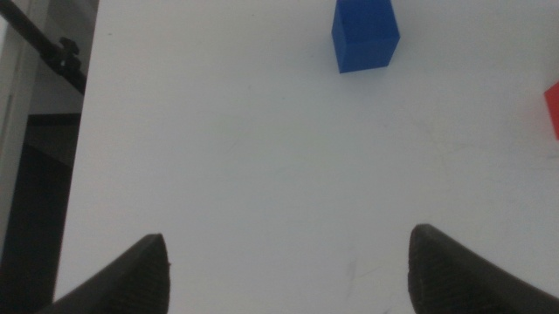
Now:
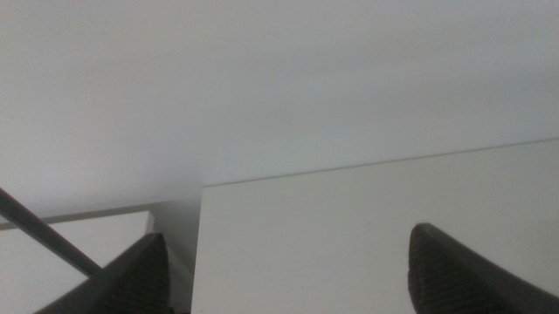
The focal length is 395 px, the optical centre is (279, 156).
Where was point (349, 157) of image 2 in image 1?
out of view
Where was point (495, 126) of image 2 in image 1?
out of view
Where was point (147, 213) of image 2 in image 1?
out of view
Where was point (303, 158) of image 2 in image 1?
out of view
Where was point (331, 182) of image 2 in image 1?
out of view
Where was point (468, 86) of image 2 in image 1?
out of view
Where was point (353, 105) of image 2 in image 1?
out of view
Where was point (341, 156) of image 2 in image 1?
out of view
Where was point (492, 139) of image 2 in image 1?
out of view
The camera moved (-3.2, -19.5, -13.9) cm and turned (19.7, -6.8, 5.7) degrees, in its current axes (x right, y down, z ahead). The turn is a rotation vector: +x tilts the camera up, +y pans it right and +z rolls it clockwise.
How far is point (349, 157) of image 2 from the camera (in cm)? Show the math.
In image 1: out of view, so can't triangulate
Estimated depth ≈ 69.6 cm
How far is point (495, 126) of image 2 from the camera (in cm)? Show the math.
In image 1: out of view, so can't triangulate
Estimated depth ≈ 65.0 cm
